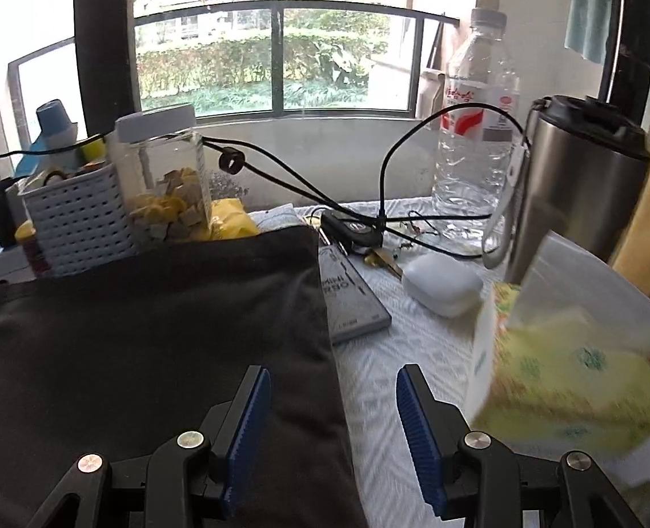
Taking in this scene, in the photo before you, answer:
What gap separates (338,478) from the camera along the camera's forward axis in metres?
0.148

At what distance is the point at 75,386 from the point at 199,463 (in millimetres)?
181

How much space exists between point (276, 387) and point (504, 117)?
0.267 metres

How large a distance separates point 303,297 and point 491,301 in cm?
11.8

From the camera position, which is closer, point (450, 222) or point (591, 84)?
point (450, 222)

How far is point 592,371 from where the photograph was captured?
136mm

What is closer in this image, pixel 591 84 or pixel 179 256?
pixel 179 256

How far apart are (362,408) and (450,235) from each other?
0.666ft

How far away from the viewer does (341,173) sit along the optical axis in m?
1.837

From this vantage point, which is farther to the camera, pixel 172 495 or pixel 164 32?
pixel 164 32

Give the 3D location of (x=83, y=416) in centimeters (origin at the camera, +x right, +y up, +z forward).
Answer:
(-15.5, -9.4, 17.0)

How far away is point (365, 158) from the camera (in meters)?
1.846

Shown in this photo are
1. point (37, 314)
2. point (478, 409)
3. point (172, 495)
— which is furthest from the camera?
point (37, 314)

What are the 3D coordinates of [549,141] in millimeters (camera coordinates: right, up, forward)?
(137, 77, 176)

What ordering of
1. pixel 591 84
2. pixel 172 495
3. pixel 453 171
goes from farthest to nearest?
pixel 591 84
pixel 453 171
pixel 172 495

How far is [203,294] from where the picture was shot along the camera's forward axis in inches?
9.06

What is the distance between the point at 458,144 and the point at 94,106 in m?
0.389

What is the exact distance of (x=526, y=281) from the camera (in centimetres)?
14.3

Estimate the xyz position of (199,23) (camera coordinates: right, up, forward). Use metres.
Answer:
(-0.625, 1.196, 1.366)

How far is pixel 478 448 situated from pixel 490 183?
0.280 metres

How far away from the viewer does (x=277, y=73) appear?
5.326 feet

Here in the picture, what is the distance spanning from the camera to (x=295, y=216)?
1.026 feet

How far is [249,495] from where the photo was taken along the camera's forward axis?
5.50 inches
